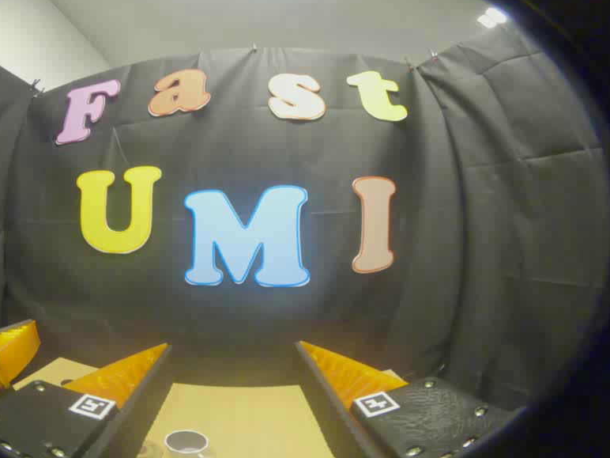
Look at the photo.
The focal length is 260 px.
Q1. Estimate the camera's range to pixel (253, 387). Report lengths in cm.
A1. 65.7 cm

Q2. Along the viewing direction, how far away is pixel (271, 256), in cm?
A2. 69.7 cm

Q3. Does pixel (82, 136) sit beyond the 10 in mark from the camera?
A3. Yes

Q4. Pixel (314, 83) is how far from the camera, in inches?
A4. 37.9 in

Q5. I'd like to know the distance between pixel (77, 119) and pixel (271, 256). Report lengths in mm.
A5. 1036 mm

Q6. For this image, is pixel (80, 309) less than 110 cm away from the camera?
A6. Yes

